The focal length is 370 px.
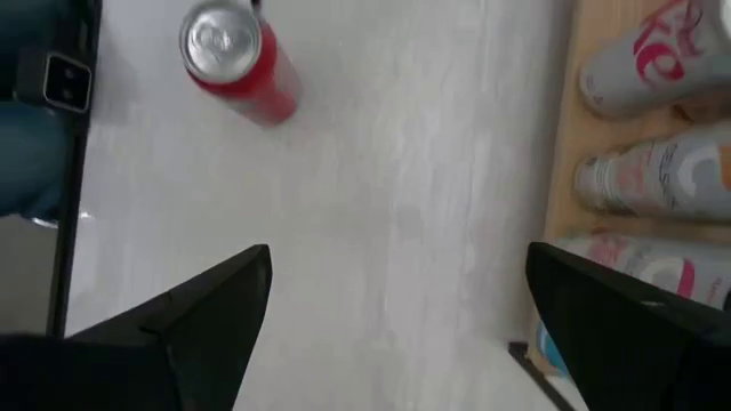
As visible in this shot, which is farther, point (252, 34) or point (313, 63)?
point (313, 63)

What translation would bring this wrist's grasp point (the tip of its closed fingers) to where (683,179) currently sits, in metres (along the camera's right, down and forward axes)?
(0.167, -0.033, 0.094)

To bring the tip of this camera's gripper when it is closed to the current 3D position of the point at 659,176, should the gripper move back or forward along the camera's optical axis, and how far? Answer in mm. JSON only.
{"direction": "forward", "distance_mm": 110}

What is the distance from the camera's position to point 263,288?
0.099m

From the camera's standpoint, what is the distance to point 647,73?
0.237m

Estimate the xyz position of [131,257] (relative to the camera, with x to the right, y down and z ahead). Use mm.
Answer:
(-227, 50, 359)

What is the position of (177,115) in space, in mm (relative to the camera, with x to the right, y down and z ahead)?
(-181, -87, 358)

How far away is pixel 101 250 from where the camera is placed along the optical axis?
14.12 inches

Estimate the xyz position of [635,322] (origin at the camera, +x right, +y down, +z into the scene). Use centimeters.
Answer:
(5.2, 2.2, 7.0)

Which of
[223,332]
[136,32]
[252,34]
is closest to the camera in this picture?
[223,332]

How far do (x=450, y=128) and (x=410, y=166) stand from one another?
5.3 centimetres

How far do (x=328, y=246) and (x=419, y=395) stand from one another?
0.562 ft

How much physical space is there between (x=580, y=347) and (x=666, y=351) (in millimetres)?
23

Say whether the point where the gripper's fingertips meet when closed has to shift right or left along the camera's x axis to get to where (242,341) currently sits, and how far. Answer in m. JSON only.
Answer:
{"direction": "left", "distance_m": 0.039}

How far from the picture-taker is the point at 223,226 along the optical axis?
0.359 m

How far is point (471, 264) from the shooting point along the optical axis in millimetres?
359

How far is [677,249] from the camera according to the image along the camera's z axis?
20.3 cm

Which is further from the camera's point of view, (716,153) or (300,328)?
(300,328)

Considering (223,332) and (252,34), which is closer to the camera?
(223,332)

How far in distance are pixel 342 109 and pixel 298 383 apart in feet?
0.885

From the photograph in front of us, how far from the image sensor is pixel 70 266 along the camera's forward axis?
1.176 ft

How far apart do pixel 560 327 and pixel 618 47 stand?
256mm

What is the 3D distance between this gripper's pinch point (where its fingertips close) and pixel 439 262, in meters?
0.260

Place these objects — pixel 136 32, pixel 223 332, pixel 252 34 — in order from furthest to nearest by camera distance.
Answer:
1. pixel 136 32
2. pixel 252 34
3. pixel 223 332

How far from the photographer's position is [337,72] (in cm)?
35.8

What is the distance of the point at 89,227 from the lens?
358mm
